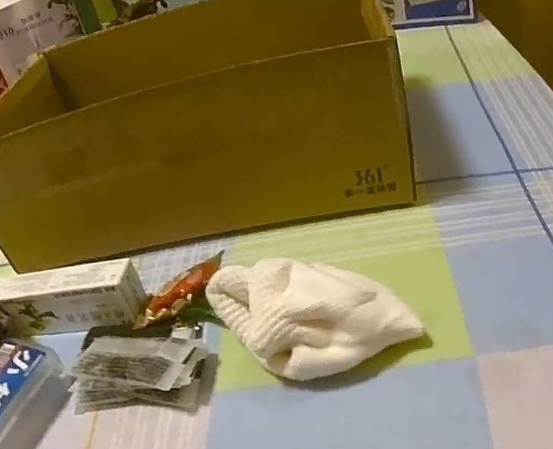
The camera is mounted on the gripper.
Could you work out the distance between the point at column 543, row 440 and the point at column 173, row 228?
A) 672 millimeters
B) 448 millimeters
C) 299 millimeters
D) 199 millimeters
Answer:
C)
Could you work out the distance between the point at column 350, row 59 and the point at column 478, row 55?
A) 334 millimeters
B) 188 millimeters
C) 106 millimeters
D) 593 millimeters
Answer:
A)
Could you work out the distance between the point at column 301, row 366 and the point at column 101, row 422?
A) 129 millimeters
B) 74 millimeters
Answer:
A)
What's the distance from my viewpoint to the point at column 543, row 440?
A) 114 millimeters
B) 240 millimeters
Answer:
B)
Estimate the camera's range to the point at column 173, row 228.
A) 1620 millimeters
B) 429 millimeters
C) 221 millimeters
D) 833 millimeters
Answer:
B)
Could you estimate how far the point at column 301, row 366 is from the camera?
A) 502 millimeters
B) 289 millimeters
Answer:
B)
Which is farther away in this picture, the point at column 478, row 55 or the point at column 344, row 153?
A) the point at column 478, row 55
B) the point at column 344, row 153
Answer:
A)
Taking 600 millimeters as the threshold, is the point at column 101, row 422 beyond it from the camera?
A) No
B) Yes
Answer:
A)
